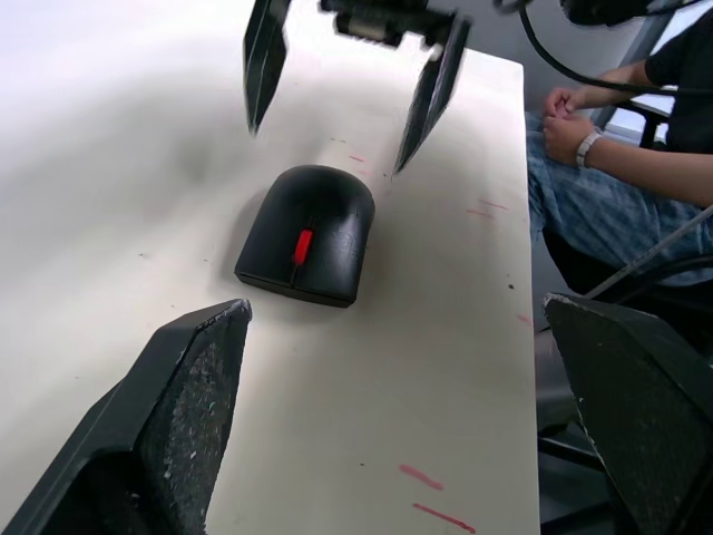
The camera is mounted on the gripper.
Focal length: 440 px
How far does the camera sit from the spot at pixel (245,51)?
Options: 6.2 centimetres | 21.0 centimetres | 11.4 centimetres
21.0 centimetres
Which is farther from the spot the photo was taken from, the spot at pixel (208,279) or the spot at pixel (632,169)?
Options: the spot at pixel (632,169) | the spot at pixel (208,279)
the spot at pixel (632,169)
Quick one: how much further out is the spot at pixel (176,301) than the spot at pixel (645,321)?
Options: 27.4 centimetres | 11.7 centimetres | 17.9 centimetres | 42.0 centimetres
11.7 centimetres
